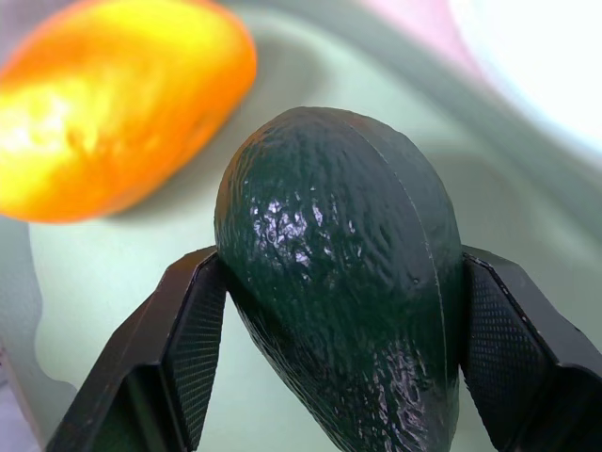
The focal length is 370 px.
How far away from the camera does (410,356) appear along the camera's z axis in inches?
2.66

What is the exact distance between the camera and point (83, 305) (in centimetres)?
14.2

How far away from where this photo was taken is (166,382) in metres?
0.060

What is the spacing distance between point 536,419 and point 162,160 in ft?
0.363

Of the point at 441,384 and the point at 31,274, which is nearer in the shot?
the point at 441,384

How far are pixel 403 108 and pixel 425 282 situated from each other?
7.9cm

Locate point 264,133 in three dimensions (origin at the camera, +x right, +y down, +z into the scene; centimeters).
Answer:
(-0.7, -2.1, 8.6)

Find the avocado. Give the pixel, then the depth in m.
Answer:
[340, 283], 0.068 m

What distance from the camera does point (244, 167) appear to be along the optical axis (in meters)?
0.083

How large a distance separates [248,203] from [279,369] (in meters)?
0.038

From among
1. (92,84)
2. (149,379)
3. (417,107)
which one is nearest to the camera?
(149,379)

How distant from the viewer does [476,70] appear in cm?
12.4

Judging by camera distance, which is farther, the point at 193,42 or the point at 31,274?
the point at 31,274

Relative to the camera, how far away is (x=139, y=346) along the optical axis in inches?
2.43

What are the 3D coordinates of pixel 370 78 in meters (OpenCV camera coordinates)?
(0.027, -0.053, 0.133)

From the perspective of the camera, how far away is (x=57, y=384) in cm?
13.7

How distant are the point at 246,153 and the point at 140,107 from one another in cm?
4.0

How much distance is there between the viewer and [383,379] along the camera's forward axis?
67 mm
